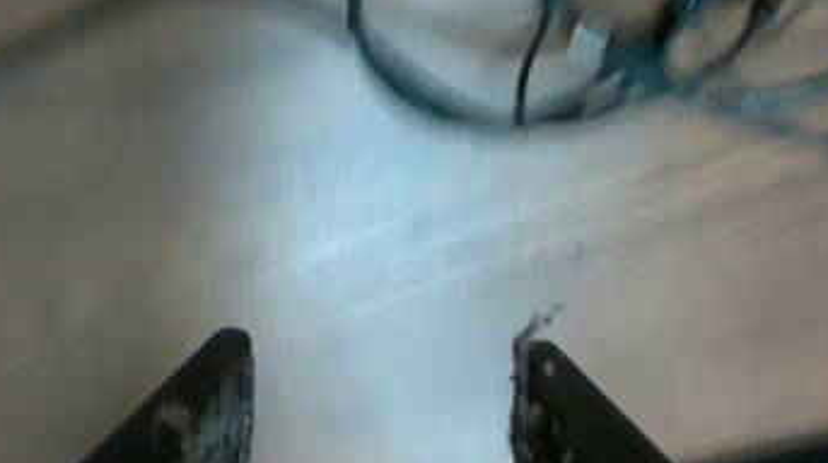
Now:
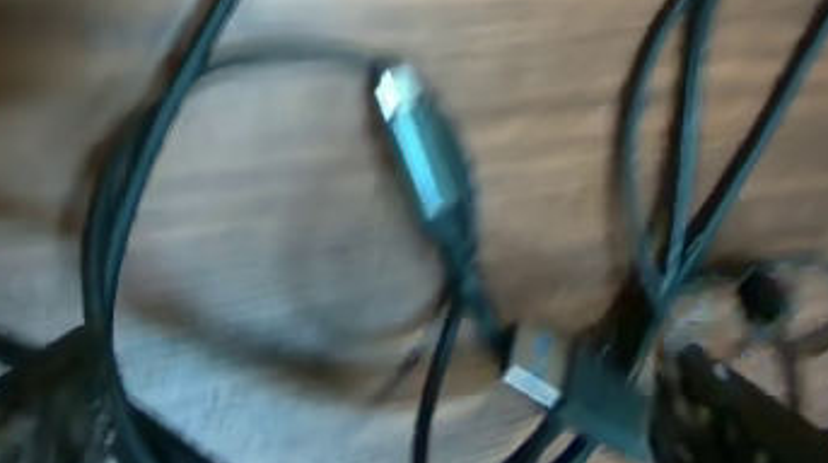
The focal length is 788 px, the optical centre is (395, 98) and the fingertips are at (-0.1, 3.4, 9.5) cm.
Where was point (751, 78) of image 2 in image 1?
out of view
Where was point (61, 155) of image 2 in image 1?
out of view
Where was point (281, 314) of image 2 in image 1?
[450, 0]
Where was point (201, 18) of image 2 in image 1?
out of view
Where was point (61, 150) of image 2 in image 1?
out of view
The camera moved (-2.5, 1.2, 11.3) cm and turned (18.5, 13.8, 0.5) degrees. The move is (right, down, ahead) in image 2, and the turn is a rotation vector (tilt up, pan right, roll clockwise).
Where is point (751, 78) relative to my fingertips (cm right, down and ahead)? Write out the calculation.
Match in image 1: out of view, so can't triangulate
Depth by eye ≈ 19.0 cm
Right of the camera = (x − centre x) × depth / focal length = (751 − 395) × 19.0 / 788 = 8.6 cm
Down from the camera = (y − centre y) × depth / focal length = (78 − 98) × 19.0 / 788 = -0.5 cm
Offset = (right, down, depth) − fingertips = (8.6, -0.5, 19.0) − (-0.1, 3.4, 9.5) = (8.7, -3.9, 9.5) cm
Between the fingers? no
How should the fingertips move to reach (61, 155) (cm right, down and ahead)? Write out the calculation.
Match in image 1: out of view, so can't triangulate
Depth by eye ≈ 13.5 cm
Right of the camera = (x − centre x) × depth / focal length = (61 − 395) × 13.5 / 788 = -5.7 cm
Down from the camera = (y − centre y) × depth / focal length = (155 − 98) × 13.5 / 788 = 1.0 cm
Offset = (right, down, depth) − fingertips = (-5.7, 1.0, 13.5) − (-0.1, 3.4, 9.5) = (-5.6, -2.4, 4.0) cm
Between the fingers? no
